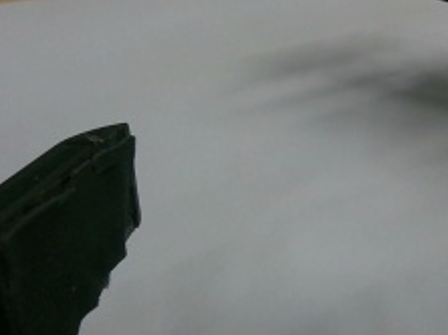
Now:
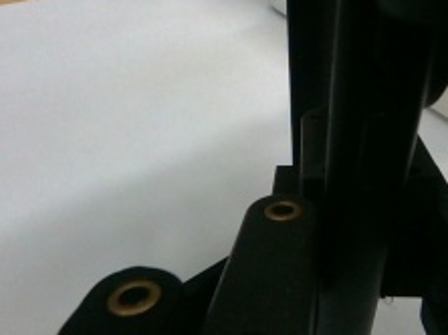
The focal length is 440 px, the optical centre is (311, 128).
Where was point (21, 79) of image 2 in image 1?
[290, 9]
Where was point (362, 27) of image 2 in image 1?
moved
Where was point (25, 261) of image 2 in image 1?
[327, 110]
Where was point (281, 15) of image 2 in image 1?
out of view
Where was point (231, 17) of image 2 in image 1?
out of view
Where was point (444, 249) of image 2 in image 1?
on the gripper
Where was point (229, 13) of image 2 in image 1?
out of view
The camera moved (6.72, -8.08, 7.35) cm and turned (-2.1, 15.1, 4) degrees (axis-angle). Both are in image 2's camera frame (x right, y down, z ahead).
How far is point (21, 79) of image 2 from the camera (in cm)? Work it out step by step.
Same point in image 1: (290, 9)
Lens distortion: small
Corrected for the turn = (290, 9) rotated by (2.1, -15.1, -4) degrees = (159, -9)
Disparity in x = 159 - 21 = 138 px
Pixels from centre = 159 - 311 = -152 px
Depth = (focal length * move right - pixels from centre * move ahead) / disparity = (440 * 6.72 - (-152) * 7.35) / 138 = (2956.8 - (-1117.2)) / 138 = 4074 / 138 = 29.5 cm
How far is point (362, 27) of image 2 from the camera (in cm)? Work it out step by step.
Same point in image 1: it moved, so can't triangulate
Depth ≈ 5.8 cm
